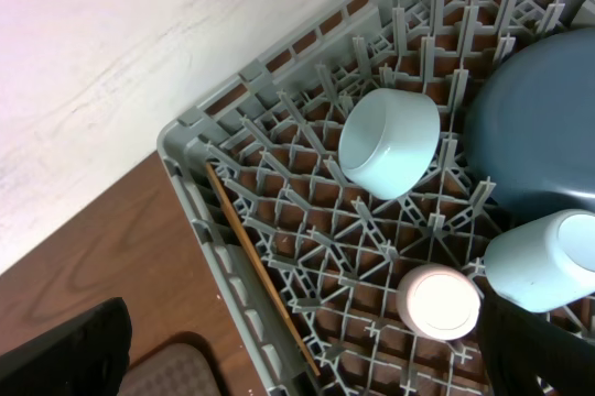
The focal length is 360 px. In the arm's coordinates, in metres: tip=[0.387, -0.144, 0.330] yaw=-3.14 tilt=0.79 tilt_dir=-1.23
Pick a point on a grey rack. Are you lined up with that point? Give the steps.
Grey rack: pixel (424, 45)
Spot straight below the gripper: (392, 315)
Error right in the image ≈ 0.060 m
Error up in the image ≈ 0.277 m
Image right, in the arm's axes = (cos(yaw), sin(yaw)) = (cos(-3.14), sin(-3.14)) = (-1.000, -0.002)
Image up, in the arm's axes = (-sin(yaw), cos(yaw)) = (0.002, -1.000)
Move = error right × image right + error up × image up = 0.060 × (-1.000, -0.002) + 0.277 × (0.002, -1.000) = (-0.059, -0.277) m
New position = tip + move = (0.387, -0.144) + (-0.059, -0.277) = (0.328, -0.421) m
Distance to move = √((-0.059)² + (-0.277)²) = 0.283 m
Lined up (within 0.02 m)? 0.283 ≥ 0.02, so no
